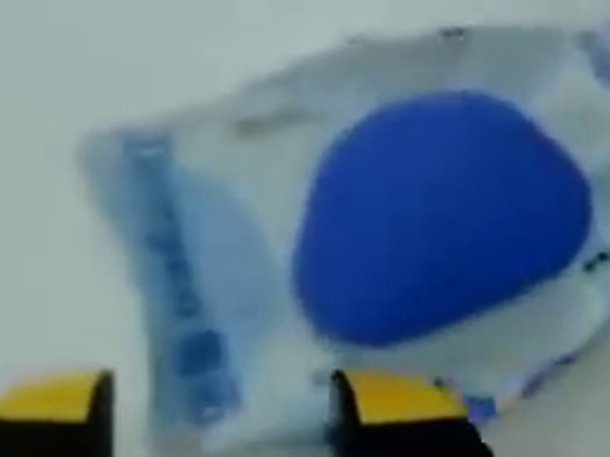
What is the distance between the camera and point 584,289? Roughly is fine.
6 in
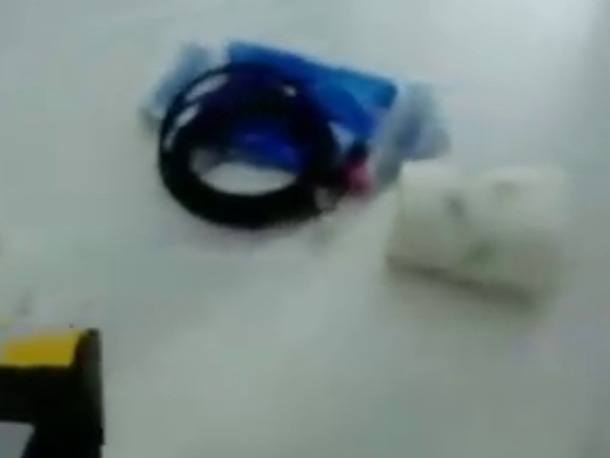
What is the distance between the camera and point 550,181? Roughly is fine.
8 in
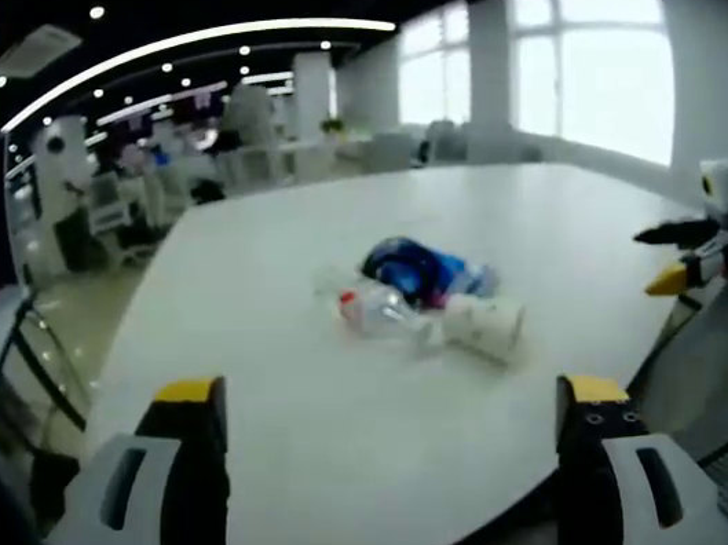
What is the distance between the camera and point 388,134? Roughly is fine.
66 in
